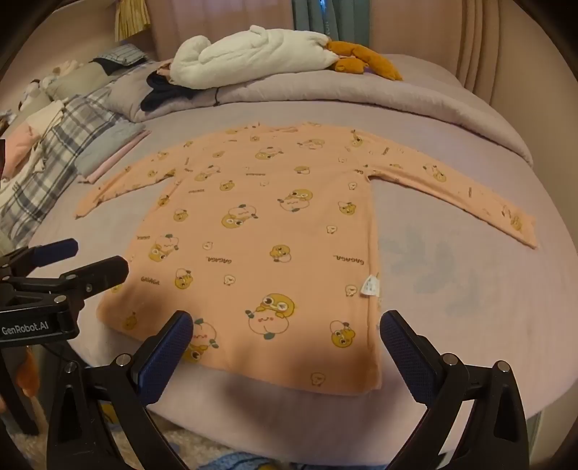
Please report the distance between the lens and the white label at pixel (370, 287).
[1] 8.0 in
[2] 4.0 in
[1]
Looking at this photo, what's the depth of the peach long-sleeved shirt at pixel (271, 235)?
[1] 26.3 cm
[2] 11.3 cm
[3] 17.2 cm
[1]
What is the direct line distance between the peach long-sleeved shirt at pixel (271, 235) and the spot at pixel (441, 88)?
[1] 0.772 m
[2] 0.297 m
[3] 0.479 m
[1]
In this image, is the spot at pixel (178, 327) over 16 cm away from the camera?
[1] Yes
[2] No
[2]
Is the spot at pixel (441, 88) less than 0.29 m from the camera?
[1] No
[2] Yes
[1]
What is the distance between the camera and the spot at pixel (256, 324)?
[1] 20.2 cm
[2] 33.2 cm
[1]
